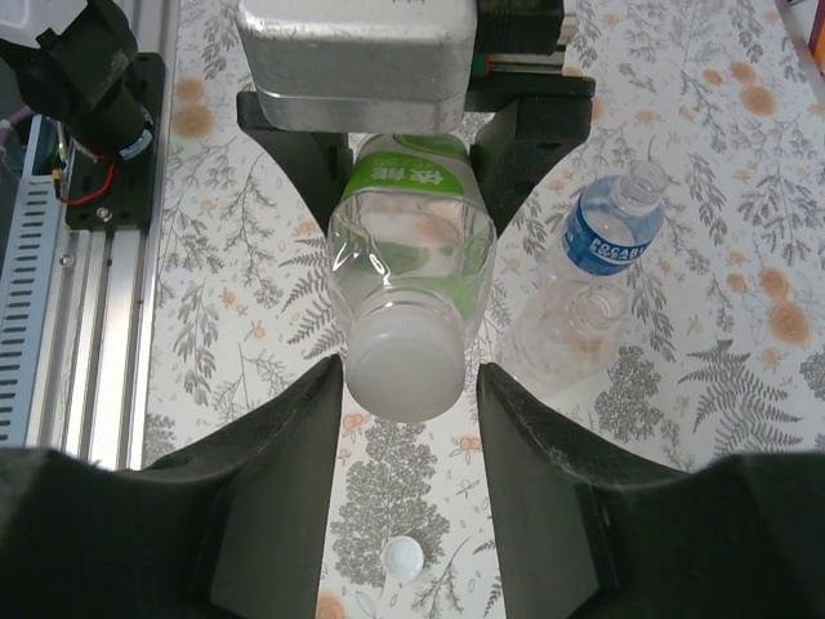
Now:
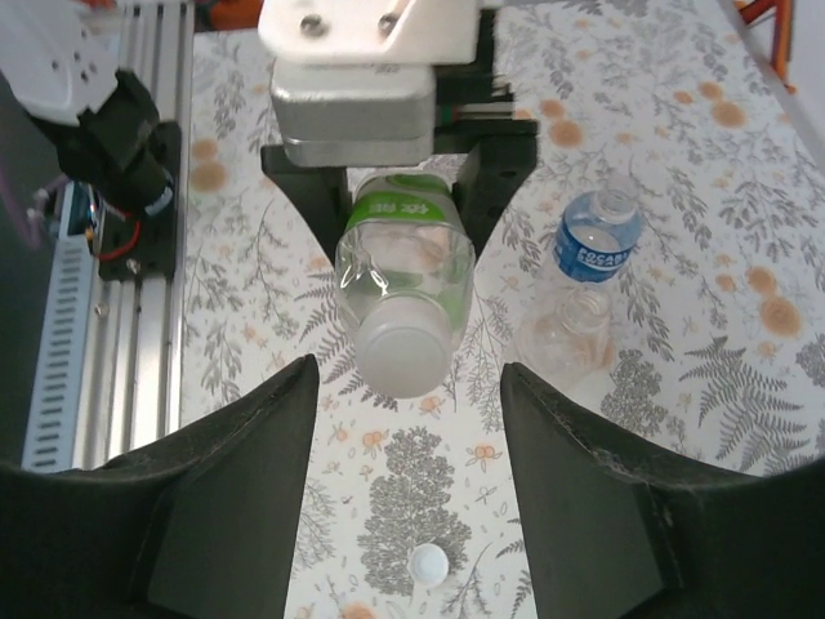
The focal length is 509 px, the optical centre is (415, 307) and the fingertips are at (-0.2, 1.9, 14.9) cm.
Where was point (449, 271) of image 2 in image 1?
[463, 258]
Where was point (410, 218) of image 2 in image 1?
[421, 189]
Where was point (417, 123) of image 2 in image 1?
[447, 78]
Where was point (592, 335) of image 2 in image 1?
[600, 338]
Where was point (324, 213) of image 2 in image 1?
[316, 177]
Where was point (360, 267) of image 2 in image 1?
[357, 246]
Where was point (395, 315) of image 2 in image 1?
[399, 322]
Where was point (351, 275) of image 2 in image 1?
[346, 254]
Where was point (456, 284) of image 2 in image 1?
[472, 275]
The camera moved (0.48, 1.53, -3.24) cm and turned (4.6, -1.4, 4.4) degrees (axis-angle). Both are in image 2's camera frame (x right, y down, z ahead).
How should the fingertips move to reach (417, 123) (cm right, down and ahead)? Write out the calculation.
In image 1: (447, 78)
Lens distortion: small
With the camera's turn undone = (447, 78) rotated by (-4.6, 1.4, -4.4) degrees = (443, 123)
Shift in x = 443 − 417 = 26 px
Pixels from centre = 443 − 415 = 28 px
Depth = (focal length × move right − pixels from centre × move ahead) ÷ shift = (509 × 0.48 − 28 × (-3.24)) ÷ 26 = (244.32 − (-90.72)) ÷ 26 = 335.04 ÷ 26 = 12.9 cm
Right of the camera = (x − centre x) × depth ÷ focal length = (417 − 415) × 12.9 ÷ 509 = 0.1 cm
Down from the camera = (y − centre y) × depth ÷ focal length = (123 − 307) × 12.9 ÷ 509 = -4.7 cm
Offset = (right, down, depth) − fingertips = (0.1, -4.7, 12.9) − (-0.2, 1.9, 14.9) = (0.3, -6.6, -2.0) cm
Between the fingers? no
